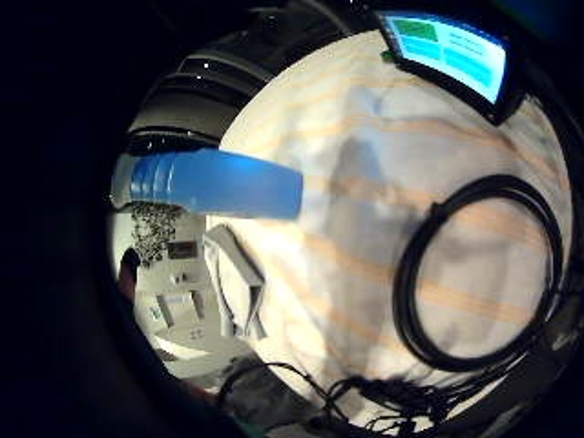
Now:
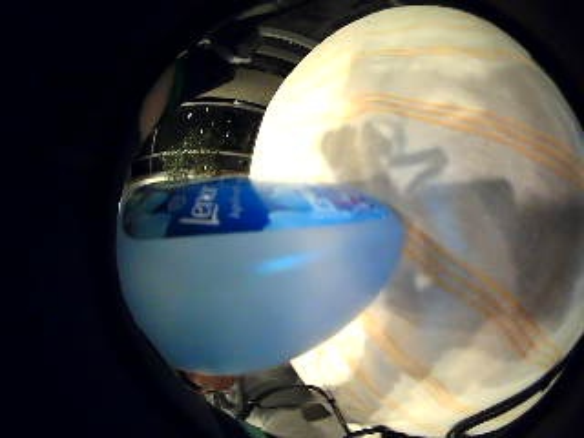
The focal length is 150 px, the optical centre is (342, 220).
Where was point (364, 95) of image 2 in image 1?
[284, 132]
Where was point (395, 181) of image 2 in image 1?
[293, 167]
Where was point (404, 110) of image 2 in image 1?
[297, 136]
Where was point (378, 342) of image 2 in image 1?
[301, 252]
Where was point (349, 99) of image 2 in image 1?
[277, 134]
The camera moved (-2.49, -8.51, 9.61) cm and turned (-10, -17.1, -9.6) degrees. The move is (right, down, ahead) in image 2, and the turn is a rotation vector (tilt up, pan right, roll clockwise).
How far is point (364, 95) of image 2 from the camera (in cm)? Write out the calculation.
In image 1: (284, 132)
Lens distortion: too large to triangulate
Depth by eye ~ 9.3 cm
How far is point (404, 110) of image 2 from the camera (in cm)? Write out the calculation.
In image 1: (297, 136)
Lens distortion: too large to triangulate
Depth by eye ~ 7.0 cm
